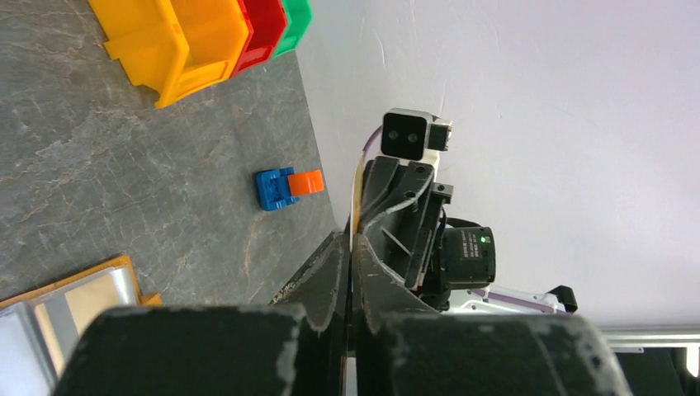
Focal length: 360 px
Question: Give me the depth of the spot at pixel (496,162).
Answer: 27.8 inches.

Question: Nearer to camera: the spot at pixel (598,58), or the spot at pixel (77,28)?
Answer: The spot at pixel (77,28) is nearer the lens.

Question: The spot at pixel (612,182) further away than the spot at pixel (82,82)?
Answer: Yes

Question: How far does the camera sit from the spot at pixel (205,227)?
Answer: It's 15.7 inches away.

Question: What distance separates the spot at pixel (612,182) from the spot at pixel (82,82)?
Answer: 31.7 inches

